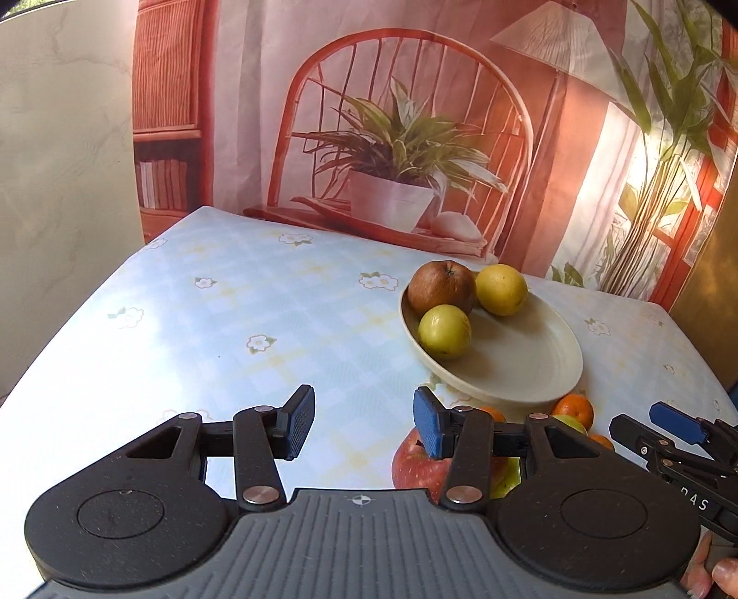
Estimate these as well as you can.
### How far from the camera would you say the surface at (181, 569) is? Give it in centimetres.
The depth is 3.7 centimetres.

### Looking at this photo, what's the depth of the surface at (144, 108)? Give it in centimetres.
I'd say 46.3 centimetres.

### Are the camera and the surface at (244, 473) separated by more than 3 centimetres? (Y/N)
Y

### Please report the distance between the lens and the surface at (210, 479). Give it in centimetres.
I'd estimate 18.4 centimetres.

